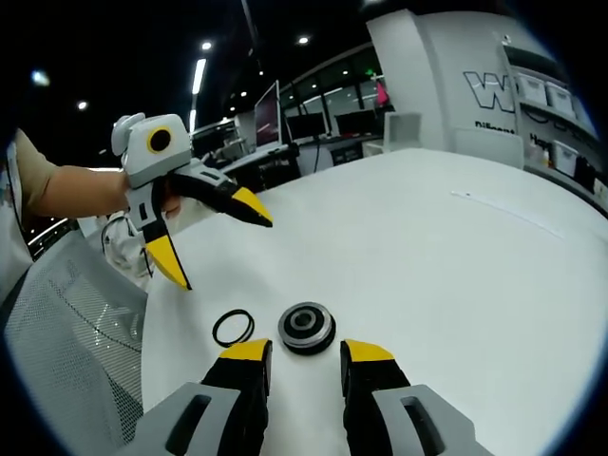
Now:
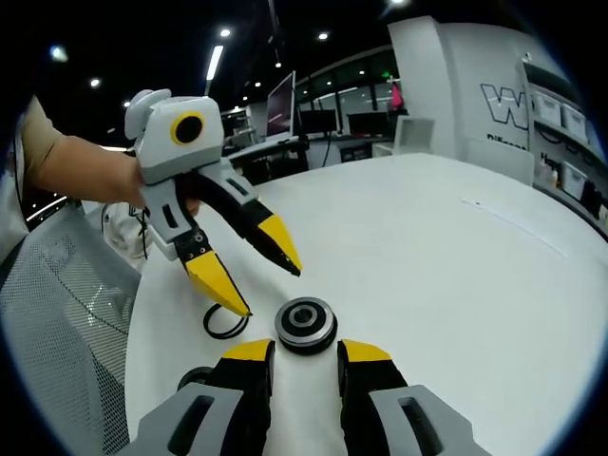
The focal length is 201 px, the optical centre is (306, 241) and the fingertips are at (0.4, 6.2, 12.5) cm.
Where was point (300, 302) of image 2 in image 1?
[300, 307]
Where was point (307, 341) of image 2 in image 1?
[307, 342]
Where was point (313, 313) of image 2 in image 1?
[312, 317]
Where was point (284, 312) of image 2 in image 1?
[286, 317]
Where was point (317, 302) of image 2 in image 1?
[316, 306]
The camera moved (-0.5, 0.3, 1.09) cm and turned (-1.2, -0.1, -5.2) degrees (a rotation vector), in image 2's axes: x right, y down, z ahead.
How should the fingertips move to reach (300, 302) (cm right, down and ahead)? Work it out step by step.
Same point in image 1: (300, 307)
Lens distortion: small
Corrected for the turn = (300, 307) rotated by (1.2, 0.1, 5.2) degrees = (295, 302)
Disparity in x = 295 - 300 = -5 px, too small to triangulate
Depth ≈ 14.5 cm
Right of the camera = (x - centre x) * depth / focal length = (300 - 306) * 14.5 / 201 = -0.4 cm
Down from the camera = (y - centre y) * depth / focal length = (302 - 241) * 14.5 / 201 = 4.4 cm
Offset = (right, down, depth) - fingertips = (-0.4, 4.4, 14.5) - (0.4, 6.2, 12.5) = (-0.8, -1.8, 2.0) cm
Between the fingers? no
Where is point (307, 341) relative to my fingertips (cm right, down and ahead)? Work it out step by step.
Same point in image 1: (307, 342)
Lens distortion: small
Corrected for the turn = (307, 342) rotated by (1.2, 0.1, 5.2) degrees = (298, 336)
Disparity in x = 298 - 307 = -9 px, too small to triangulate
Depth ≈ 11.8 cm
Right of the camera ≈ 0.1 cm
Down from the camera ≈ 6.4 cm
Offset = (right, down, depth) - fingertips = (0.1, 6.4, 11.8) - (0.4, 6.2, 12.5) = (-0.3, 0.2, -0.7) cm
Between the fingers? yes
